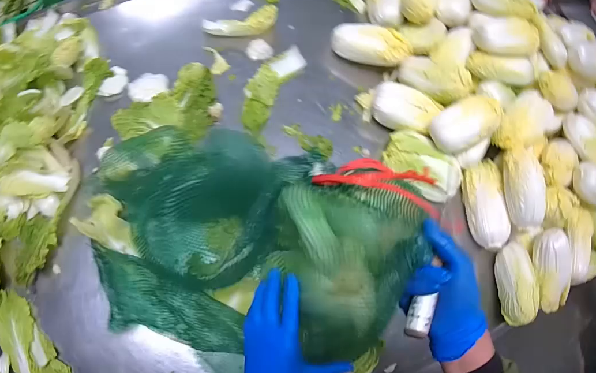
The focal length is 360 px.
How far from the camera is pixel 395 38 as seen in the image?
2.362ft

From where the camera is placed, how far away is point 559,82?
2.035ft

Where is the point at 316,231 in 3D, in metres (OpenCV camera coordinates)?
(0.021, 0.050, 0.398)

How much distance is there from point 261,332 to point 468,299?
0.835 ft

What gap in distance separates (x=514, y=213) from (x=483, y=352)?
1.394ft

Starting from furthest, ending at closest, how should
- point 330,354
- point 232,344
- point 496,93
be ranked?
point 496,93
point 232,344
point 330,354

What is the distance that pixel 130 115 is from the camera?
0.66m

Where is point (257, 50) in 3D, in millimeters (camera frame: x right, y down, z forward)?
(-94, -314, 770)

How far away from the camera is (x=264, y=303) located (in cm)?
43.9

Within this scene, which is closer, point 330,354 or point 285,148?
point 330,354

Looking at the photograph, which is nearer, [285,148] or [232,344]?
[232,344]

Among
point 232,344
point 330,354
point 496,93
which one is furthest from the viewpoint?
point 496,93

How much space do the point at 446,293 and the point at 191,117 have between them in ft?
1.88

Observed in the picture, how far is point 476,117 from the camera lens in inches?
24.96

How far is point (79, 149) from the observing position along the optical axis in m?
0.66

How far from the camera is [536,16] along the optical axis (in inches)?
26.96

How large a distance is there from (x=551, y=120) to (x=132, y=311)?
3.168 ft

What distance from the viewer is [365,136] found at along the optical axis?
0.74m

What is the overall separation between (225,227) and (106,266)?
9.28 inches

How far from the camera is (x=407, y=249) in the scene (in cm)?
33.6

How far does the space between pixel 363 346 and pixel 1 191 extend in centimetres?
73.4

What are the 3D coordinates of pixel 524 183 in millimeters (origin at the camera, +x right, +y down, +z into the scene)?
(458, -10, 612)
